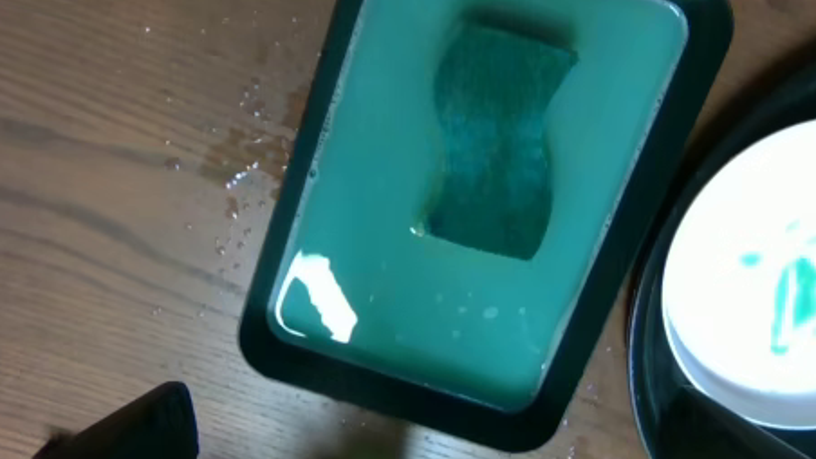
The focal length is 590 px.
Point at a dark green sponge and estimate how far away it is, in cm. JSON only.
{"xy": [502, 71], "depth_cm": 30.0}
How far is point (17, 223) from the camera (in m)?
0.34
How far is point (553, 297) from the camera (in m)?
0.35
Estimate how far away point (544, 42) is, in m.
0.32
